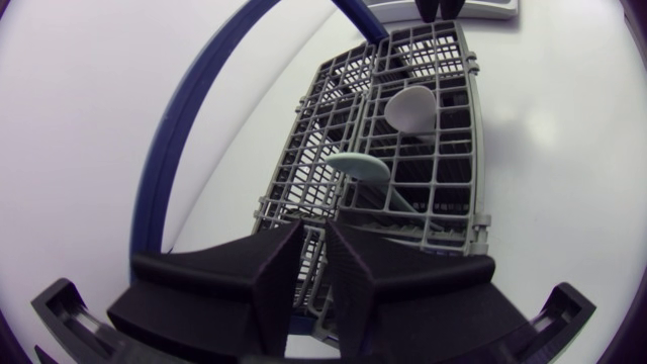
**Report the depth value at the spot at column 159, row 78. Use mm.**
474 millimetres

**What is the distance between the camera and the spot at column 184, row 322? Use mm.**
35 millimetres

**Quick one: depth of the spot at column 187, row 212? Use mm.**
638 millimetres

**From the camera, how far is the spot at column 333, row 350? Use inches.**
7.2 inches

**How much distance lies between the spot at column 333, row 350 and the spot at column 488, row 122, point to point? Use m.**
0.292 metres

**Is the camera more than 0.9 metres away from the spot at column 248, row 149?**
no

